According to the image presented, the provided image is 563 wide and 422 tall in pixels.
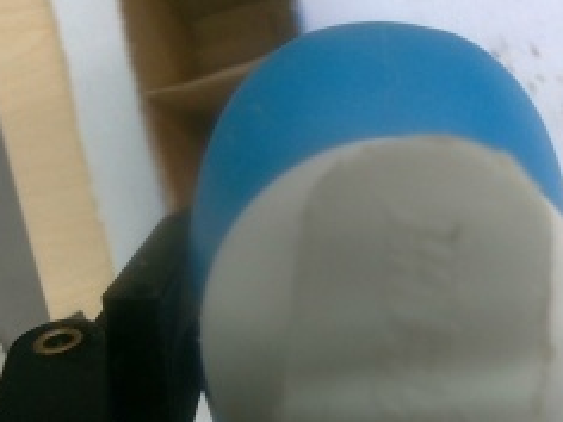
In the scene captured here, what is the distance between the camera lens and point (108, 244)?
496mm

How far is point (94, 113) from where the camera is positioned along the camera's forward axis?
1.608 ft

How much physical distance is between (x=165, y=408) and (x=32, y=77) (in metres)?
0.509

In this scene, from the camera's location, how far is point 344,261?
55 millimetres

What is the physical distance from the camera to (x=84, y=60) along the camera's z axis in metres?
0.490

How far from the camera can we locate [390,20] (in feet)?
1.435

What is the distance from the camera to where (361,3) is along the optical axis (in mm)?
441

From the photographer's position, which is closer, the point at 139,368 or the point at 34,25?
the point at 139,368

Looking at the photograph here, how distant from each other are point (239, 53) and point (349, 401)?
0.434 metres

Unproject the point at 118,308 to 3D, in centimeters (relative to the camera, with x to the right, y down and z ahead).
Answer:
(-2.3, 1.4, 7.4)

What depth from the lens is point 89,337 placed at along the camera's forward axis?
7.2 cm

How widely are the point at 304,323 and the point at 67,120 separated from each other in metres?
0.499

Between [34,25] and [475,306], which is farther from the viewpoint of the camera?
[34,25]

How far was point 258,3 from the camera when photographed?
0.453m

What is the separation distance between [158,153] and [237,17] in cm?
20.6

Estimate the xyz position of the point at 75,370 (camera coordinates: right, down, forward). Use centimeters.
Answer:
(-2.6, 2.0, 6.6)

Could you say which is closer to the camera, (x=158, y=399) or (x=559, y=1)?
(x=158, y=399)
